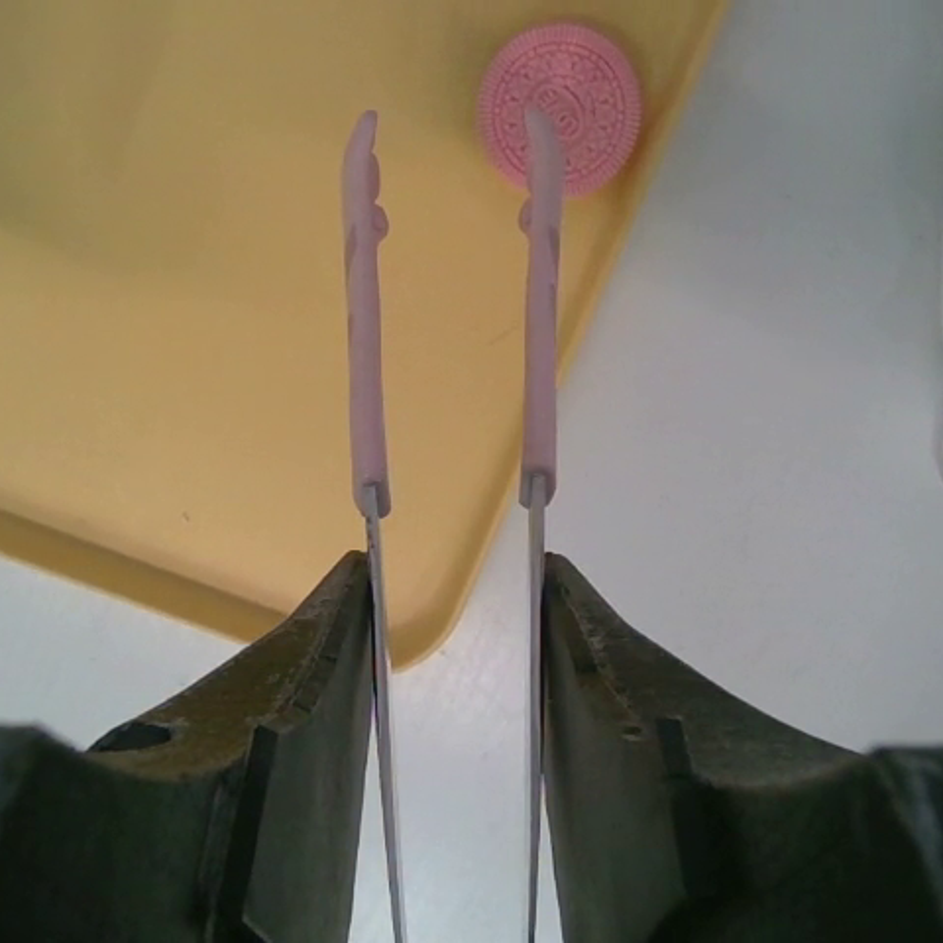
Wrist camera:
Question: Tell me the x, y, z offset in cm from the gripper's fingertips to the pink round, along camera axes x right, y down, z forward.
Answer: (2.7, -12.4, 7.6)

